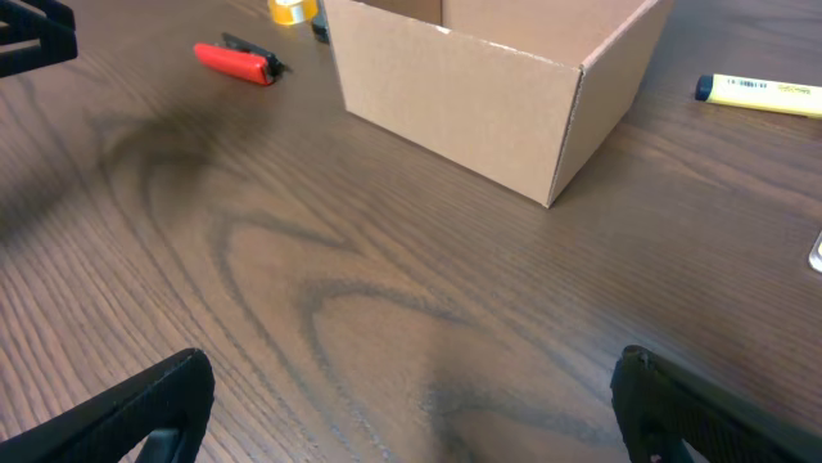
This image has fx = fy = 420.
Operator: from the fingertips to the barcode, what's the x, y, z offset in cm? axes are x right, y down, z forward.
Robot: (26.4, -14.6, 22.0)
